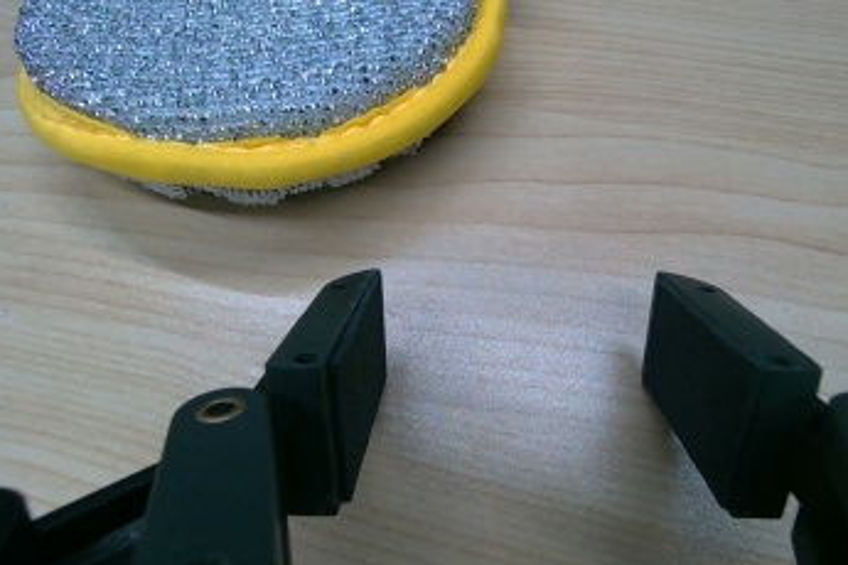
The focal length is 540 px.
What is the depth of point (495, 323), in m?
0.115
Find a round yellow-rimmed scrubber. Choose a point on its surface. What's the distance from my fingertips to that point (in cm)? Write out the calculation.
Where the fingertips would meet: at (515, 335), depth ~ 11.2 cm
Round yellow-rimmed scrubber: at (247, 101), depth ~ 10.8 cm
Forward = object depth - fingertip depth = 10.8 - 11.2 = -0.4 cm
Right of the fingertips ~ -5.5 cm
Down from the fingertips ~ -4.8 cm
Distance = sqrt(forward**2 + right**2 + down**2) = sqrt((-0.4)**2 + (-5.5)**2 + (-4.8)**2) = 7.3 cm
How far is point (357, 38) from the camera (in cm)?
11.6
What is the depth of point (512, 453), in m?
0.102
